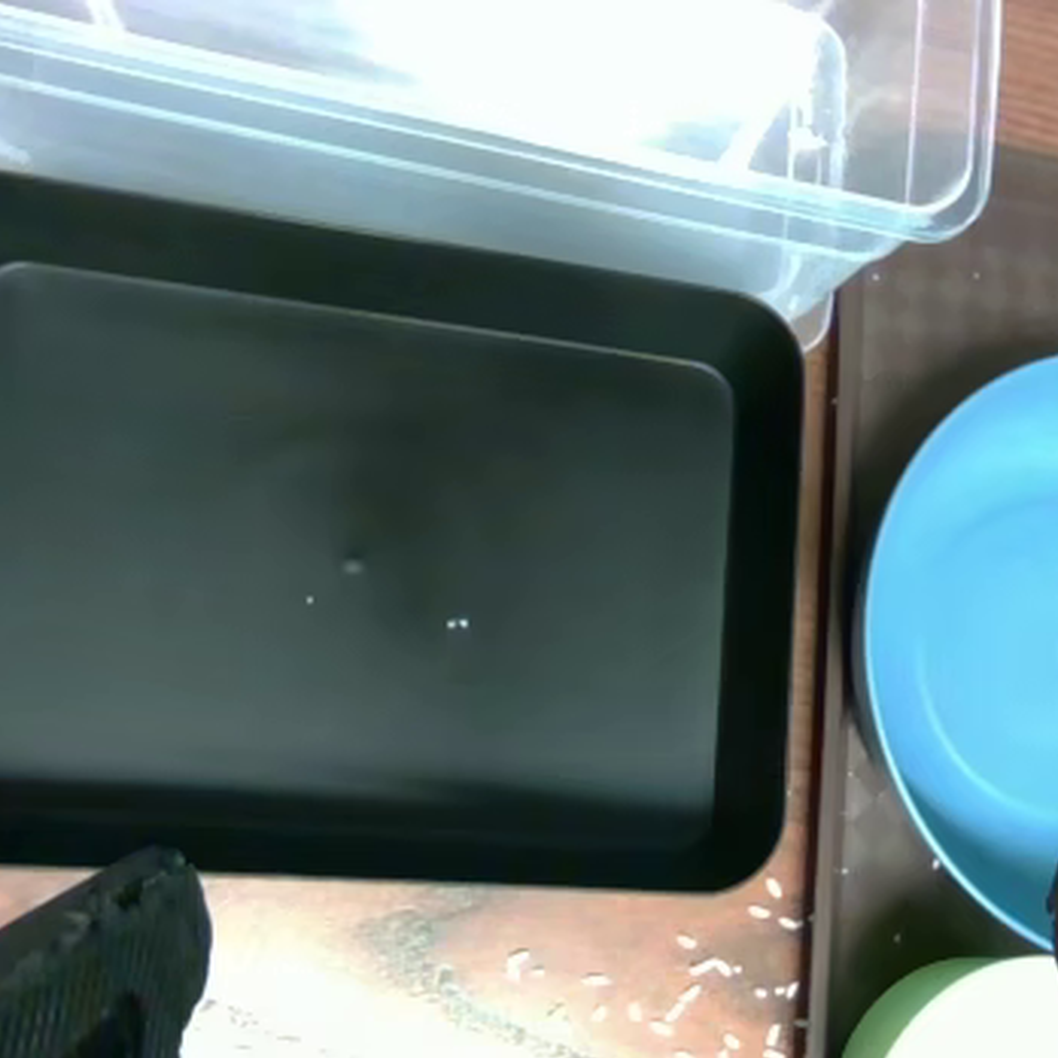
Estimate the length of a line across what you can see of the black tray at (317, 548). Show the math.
Actual span ≈ 19.4 cm
Edge pixels: (265, 873), (291, 226)
Apparent span = √((291 − 265)² + (873 − 226)²) = 648 px
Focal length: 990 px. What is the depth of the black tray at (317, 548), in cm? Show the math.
Distance = focal length × actual span ÷ apparent span = 990 × 19.4 ÷ 648 = 29.6 cm
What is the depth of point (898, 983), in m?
0.328
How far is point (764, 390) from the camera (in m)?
0.335
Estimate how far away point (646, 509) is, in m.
0.338
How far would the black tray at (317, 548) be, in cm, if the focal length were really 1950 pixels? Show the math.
Distance = focal length × actual span ÷ apparent span = 1950 × 19.4 ÷ 648 = 58.4 cm
